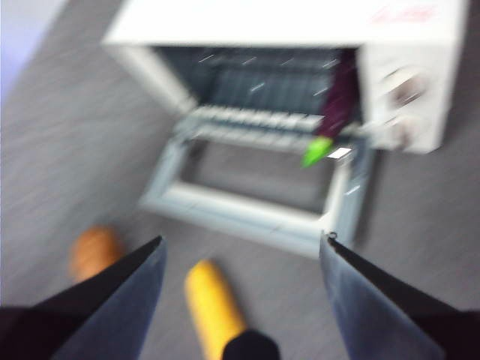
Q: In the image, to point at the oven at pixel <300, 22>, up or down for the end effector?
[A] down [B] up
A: B
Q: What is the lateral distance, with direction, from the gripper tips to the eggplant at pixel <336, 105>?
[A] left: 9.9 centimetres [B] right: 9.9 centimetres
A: B
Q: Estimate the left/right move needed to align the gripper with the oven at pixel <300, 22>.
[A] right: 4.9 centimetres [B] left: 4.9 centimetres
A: A
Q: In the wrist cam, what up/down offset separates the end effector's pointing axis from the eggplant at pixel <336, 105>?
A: Up: 1.4 centimetres
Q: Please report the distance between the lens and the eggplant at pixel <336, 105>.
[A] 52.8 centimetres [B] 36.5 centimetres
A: B
